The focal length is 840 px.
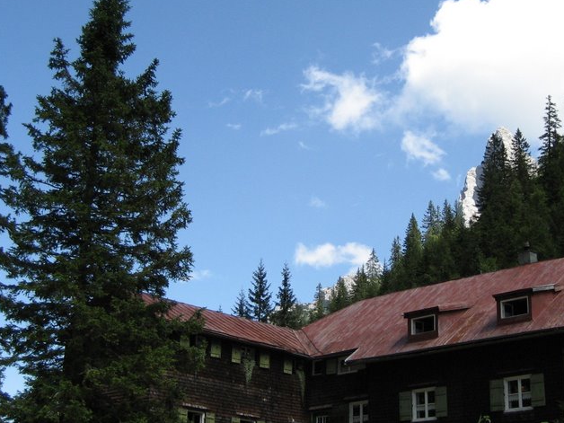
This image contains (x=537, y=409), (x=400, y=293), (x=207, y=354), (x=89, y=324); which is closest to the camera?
(x=89, y=324)

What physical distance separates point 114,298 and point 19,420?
3796 mm

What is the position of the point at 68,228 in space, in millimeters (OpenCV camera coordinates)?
(-5895, 486, 23778)

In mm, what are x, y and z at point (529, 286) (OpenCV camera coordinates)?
(10539, 3175, 34843)

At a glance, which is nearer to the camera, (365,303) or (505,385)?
(505,385)

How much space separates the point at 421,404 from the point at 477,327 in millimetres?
3938

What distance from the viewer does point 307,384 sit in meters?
39.5

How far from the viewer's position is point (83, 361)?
22450 millimetres

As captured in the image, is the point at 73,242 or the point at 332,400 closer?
the point at 73,242

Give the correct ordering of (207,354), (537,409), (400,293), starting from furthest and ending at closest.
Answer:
(400,293)
(207,354)
(537,409)

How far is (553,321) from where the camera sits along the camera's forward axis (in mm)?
29936

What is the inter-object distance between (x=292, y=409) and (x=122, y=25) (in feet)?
65.1

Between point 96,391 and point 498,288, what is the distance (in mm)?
19867

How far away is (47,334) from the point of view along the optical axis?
22312 millimetres

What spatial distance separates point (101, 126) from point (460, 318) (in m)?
17.3

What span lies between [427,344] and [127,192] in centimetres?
1513

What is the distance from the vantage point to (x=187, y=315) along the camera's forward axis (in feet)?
122

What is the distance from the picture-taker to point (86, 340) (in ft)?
73.9

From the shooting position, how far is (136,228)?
24016 millimetres

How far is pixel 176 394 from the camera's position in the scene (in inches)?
909

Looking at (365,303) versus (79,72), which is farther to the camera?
(365,303)

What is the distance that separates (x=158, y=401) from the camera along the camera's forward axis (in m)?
22.8

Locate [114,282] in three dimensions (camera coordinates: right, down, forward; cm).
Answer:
(-445, 190, 2270)
